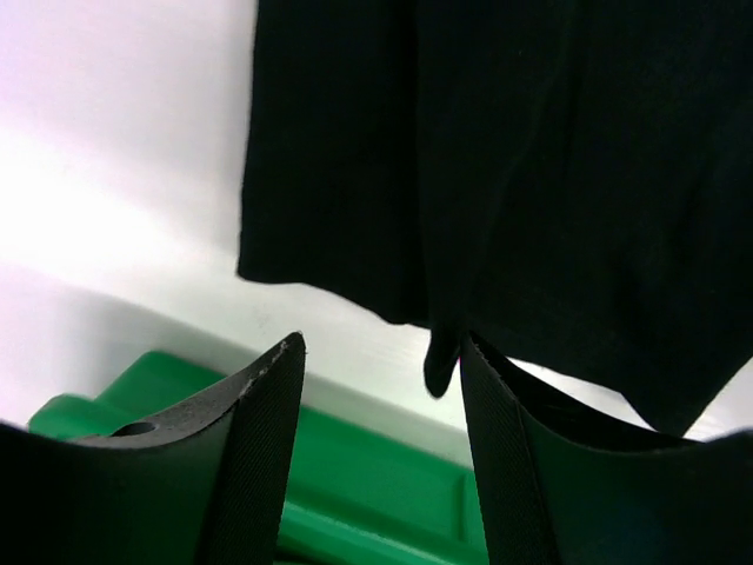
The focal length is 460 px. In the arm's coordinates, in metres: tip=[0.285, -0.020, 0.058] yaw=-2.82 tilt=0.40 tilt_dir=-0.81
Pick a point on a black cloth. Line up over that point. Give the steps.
Black cloth: pixel (530, 177)
Spot straight below the gripper: (399, 273)
Error right in the picture ≈ 0.046 m
Error up in the picture ≈ 0.041 m
Picture right, in the arm's axes = (cos(yaw), sin(yaw)) = (cos(-2.82), sin(-2.82)) = (-0.949, -0.316)
Picture up, in the arm's axes = (-sin(yaw), cos(yaw)) = (0.316, -0.949)
Move = error right · picture right + error up · picture up = 0.046 · (-0.949, -0.316) + 0.041 · (0.316, -0.949) = (-0.031, -0.053) m
Target = tip + move = (0.285, -0.020) + (-0.031, -0.053) = (0.254, -0.073) m
Length of the move = √((-0.031)² + (-0.053)²) = 0.061 m
Lined up already (within 0.02 m)? 0.061 ≥ 0.02, so no
